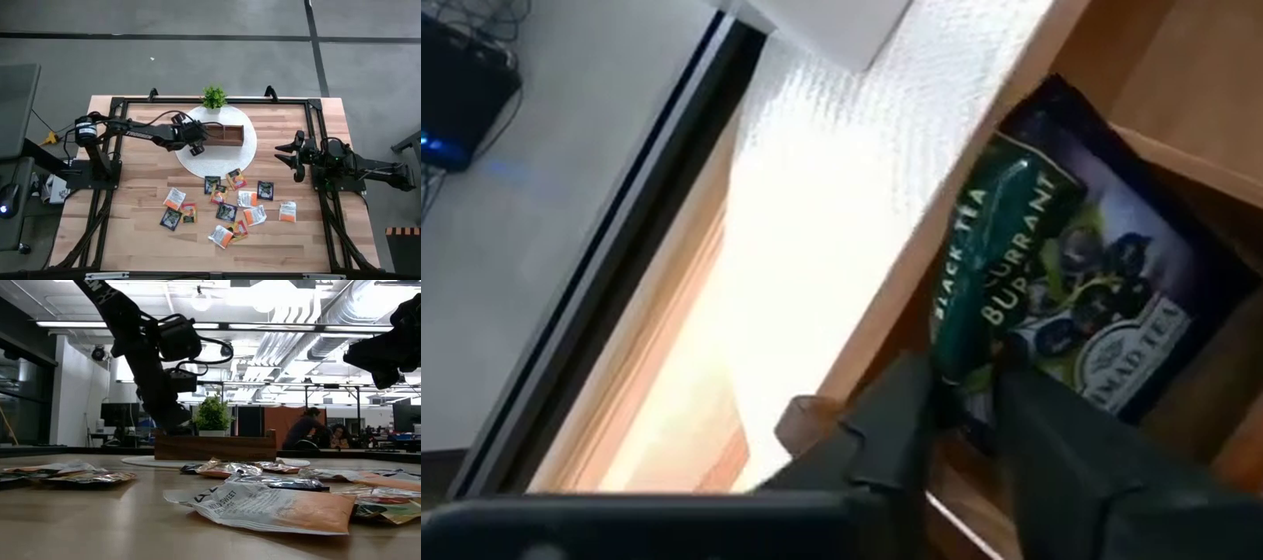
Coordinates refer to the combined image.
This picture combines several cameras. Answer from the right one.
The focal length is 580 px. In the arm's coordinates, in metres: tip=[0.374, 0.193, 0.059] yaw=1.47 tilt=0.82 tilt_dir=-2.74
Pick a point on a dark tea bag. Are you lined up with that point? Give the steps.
Dark tea bag: pixel (1091, 295)
Spot straight below the gripper: (970, 381)
Error right in the picture ≈ 0.025 m
Error up in the picture ≈ 0.012 m
Picture right, in the arm's axes = (cos(yaw), sin(yaw)) = (cos(1.47), sin(1.47)) = (0.101, 0.995)
Picture up, in the arm's axes = (-sin(yaw), cos(yaw)) = (-0.995, 0.101)
Move = error right × picture right + error up × picture up = 0.025 × (0.101, 0.995) + 0.012 × (-0.995, 0.101) = (-0.009, 0.026) m
New position = tip + move = (0.374, 0.193) + (-0.009, 0.026) = (0.365, 0.219) m
Distance to move = √((-0.009)² + 0.026²) = 0.028 m
Lined up (within 0.02 m)? 0.028 ≥ 0.02, so no
